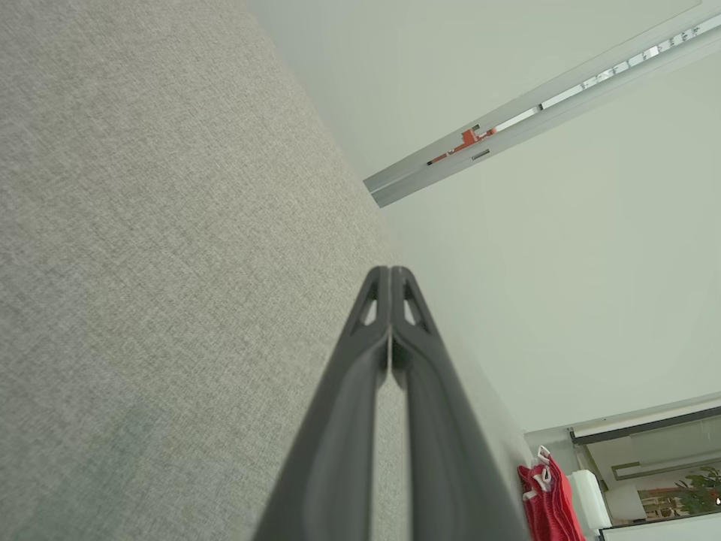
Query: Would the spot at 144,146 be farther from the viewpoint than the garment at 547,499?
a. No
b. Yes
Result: a.
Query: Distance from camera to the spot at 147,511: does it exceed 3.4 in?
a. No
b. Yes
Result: b.
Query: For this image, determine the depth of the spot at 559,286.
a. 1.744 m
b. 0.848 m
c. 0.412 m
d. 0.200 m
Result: b.
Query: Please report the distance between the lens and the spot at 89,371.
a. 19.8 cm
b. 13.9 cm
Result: b.
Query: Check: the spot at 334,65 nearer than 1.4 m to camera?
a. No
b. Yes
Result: b.
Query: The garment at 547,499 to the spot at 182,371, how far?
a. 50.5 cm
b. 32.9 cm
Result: a.
